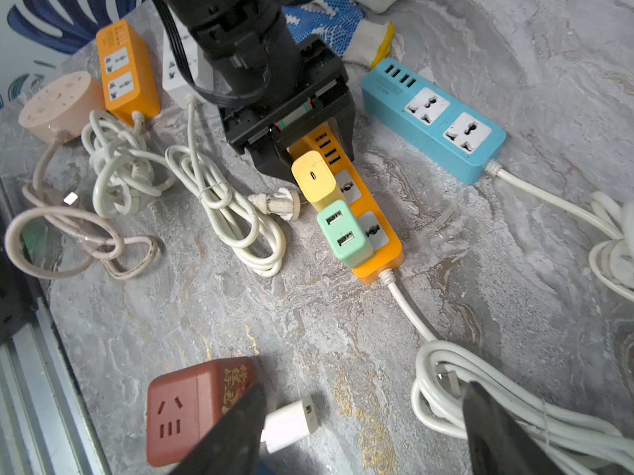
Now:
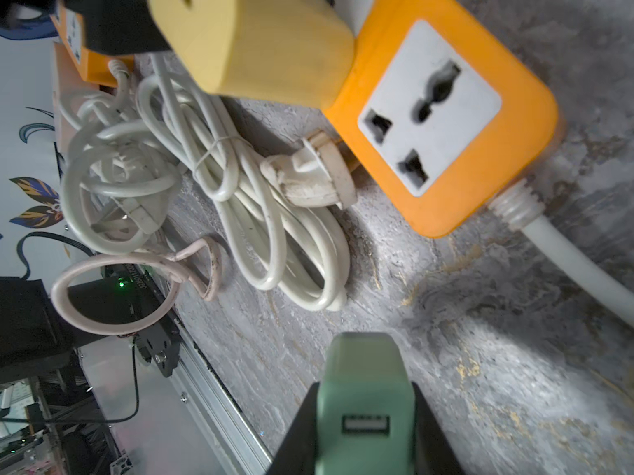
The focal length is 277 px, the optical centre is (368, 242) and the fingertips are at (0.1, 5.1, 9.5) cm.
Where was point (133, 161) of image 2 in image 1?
[142, 172]
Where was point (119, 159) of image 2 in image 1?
[134, 167]
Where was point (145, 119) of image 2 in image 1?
[167, 158]
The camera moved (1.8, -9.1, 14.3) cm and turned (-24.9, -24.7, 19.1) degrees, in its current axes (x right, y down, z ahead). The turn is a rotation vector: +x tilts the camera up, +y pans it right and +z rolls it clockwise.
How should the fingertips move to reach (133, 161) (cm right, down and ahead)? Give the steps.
In image 1: (142, 172)
Lens distortion: small
With the camera's turn undone = (142, 172) rotated by (24.9, 24.7, -19.1) degrees = (251, 116)
Shift in x = 251 − 133 = 118 px
Pixels from centre = 251 − 368 = -117 px
Depth = (focal length × move right − pixels from centre × move ahead) / shift = (277 × 1.8 − (-117) × 14.3) / 118 = (498.6 − (-1673.1)) / 118 = 2171.7 / 118 = 18.4 cm
Right of the camera ≈ -15.6 cm
Down from the camera ≈ -5.0 cm
Offset = (right, down, depth) − fingertips = (-15.6, -5.0, 18.4) − (0.1, 5.1, 9.5) = (-15.7, -10.1, 8.9) cm
Would closing now pinch that exact spot? no
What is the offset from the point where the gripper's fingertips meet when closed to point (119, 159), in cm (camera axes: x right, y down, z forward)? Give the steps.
In image 1: (134, 167)
Lens distortion: small
With the camera's turn undone = (134, 167) rotated by (24.9, 24.7, -19.1) degrees = (244, 115)
Shift in x = 244 − 119 = 125 px
Pixels from centre = 244 − 368 = -124 px
Depth = (focal length × move right − pixels from centre × move ahead) / shift = (277 × 1.8 − (-124) × 14.3) / 125 = (498.6 − (-1773.2)) / 125 = 2271.8 / 125 = 18.2 cm
Right of the camera ≈ -16.3 cm
Down from the camera ≈ -5.1 cm
Offset = (right, down, depth) − fingertips = (-16.3, -5.1, 18.2) − (0.1, 5.1, 9.5) = (-16.4, -10.2, 8.7) cm
Would closing now pinch that exact spot? no
